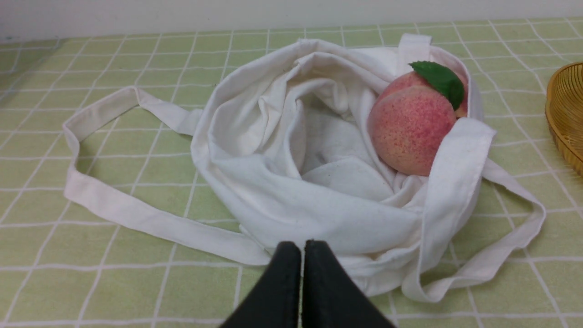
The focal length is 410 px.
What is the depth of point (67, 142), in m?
0.393
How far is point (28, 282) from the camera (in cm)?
27.5
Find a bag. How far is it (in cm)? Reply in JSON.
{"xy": [288, 164], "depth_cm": 25.3}
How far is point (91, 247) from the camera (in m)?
0.295
